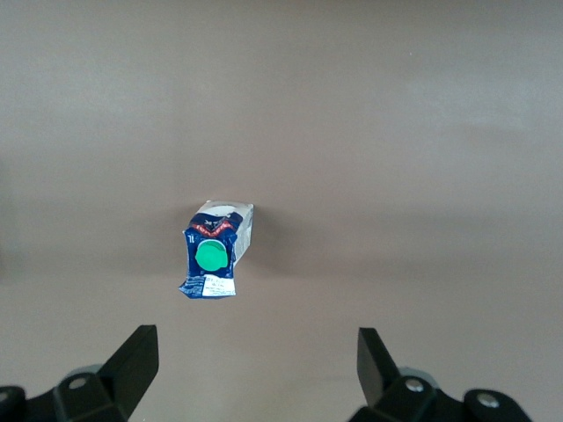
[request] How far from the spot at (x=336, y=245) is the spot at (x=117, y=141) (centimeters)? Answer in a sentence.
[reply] My estimate is 38.5 cm.
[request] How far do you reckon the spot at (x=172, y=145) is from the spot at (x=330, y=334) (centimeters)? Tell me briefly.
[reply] roughly 41.6 cm
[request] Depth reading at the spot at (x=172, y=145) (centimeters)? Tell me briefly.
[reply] Close to 52.7 cm.
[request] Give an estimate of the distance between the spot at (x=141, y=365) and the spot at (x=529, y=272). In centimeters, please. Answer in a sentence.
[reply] The distance is about 66.5 cm.
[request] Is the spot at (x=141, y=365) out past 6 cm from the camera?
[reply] yep
